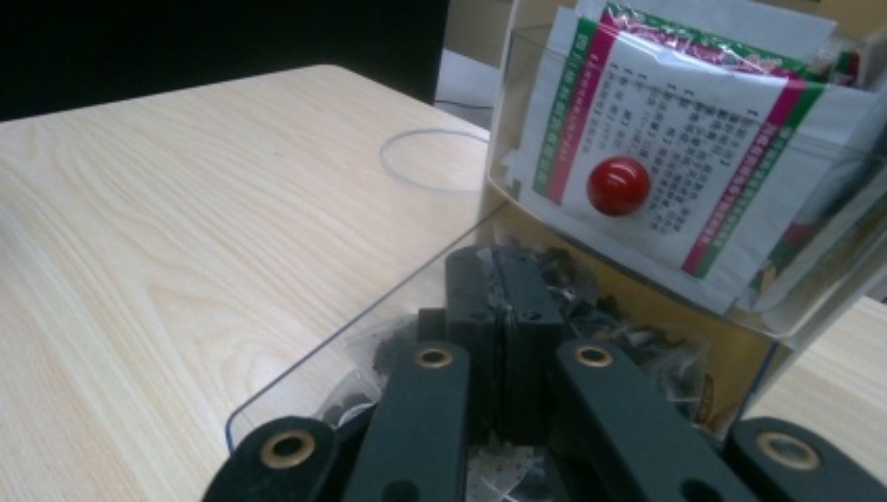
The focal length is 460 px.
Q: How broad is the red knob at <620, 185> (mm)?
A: 17
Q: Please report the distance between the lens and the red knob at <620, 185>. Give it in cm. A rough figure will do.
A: 13
